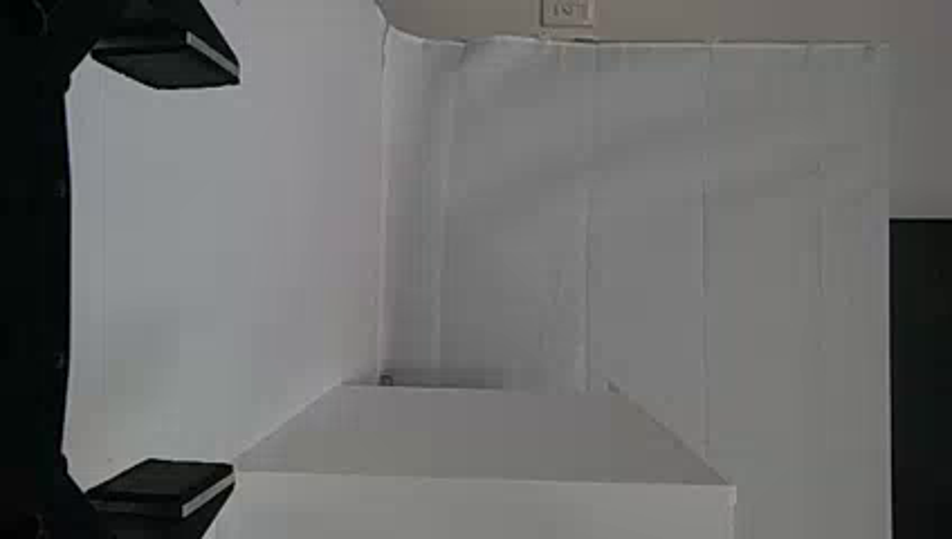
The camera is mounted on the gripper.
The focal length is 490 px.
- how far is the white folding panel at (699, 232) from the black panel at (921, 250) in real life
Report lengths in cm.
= 45.5
